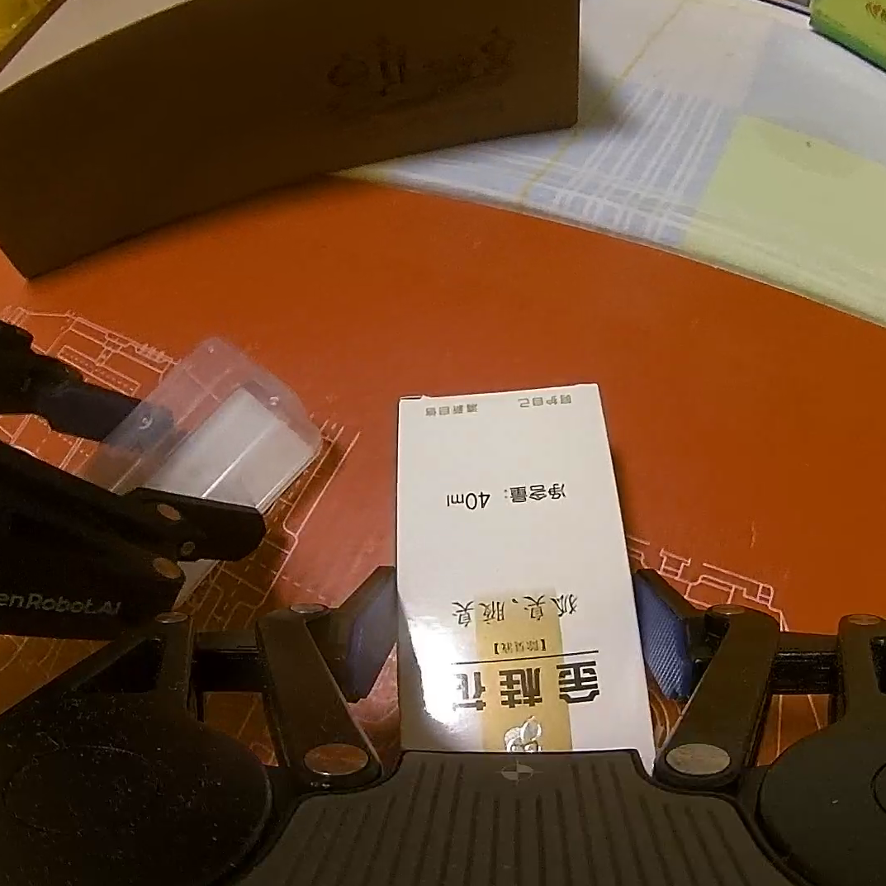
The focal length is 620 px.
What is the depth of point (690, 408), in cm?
21.3
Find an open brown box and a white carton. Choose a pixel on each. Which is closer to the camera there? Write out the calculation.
Open brown box: pixel (272, 93), depth ≈ 23.9 cm
White carton: pixel (509, 506), depth ≈ 14.1 cm
Comparison: 14.1 < 23.9
Closer: white carton
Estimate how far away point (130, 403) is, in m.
0.182
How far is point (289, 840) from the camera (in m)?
0.044
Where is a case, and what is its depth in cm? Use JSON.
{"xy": [229, 442], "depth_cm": 18.5}
